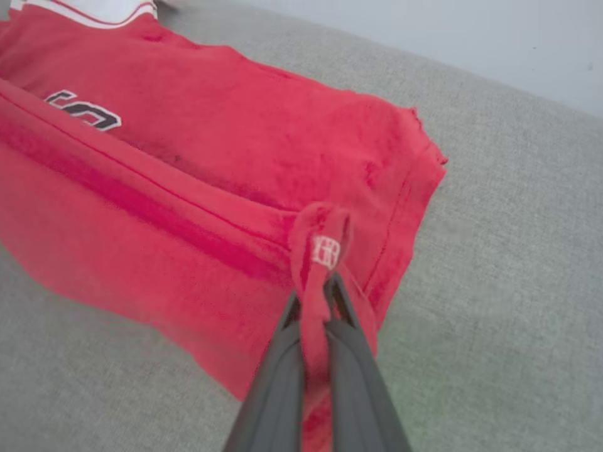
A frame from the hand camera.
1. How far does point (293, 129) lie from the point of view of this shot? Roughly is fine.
~20 cm.
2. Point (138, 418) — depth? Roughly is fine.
~16 cm.
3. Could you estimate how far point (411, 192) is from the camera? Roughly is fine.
~18 cm.
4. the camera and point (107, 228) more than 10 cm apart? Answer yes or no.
Yes.
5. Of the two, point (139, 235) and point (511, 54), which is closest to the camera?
Point (139, 235).
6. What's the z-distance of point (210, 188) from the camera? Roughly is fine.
~17 cm.
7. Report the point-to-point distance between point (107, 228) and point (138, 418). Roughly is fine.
~10 cm.
